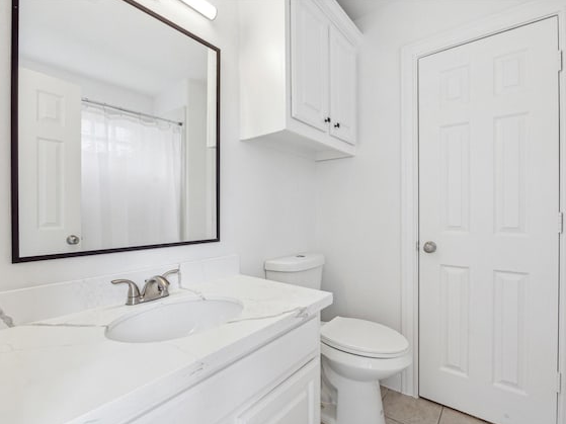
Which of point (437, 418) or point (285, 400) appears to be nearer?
point (285, 400)

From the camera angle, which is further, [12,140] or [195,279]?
[195,279]

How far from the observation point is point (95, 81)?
97 cm

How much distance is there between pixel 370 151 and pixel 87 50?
4.87 ft

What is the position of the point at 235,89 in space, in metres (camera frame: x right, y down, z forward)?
(-0.24, -0.61, 1.43)

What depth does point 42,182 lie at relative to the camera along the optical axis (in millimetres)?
859

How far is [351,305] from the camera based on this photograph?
6.15 feet

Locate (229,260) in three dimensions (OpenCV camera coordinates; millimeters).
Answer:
(-252, 230, 1346)

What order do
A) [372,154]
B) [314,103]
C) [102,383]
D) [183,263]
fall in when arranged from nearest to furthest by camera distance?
[102,383]
[183,263]
[314,103]
[372,154]

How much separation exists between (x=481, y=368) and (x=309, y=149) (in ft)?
5.09

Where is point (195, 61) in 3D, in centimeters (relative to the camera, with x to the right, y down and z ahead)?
(-38, -66, 126)

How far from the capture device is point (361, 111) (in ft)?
6.05

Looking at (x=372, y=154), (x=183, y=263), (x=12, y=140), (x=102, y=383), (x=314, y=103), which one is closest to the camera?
(x=102, y=383)

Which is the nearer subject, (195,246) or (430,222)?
(195,246)

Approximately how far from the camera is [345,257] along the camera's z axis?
6.26 ft

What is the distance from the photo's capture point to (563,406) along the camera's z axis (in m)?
1.25

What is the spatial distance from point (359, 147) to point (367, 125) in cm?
14

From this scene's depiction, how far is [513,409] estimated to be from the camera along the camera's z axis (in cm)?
137

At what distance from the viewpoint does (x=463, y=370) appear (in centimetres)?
151

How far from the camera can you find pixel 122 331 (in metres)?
0.86

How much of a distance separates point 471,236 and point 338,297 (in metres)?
0.89

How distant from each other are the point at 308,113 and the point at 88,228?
1.03 meters

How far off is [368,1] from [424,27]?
0.39 metres
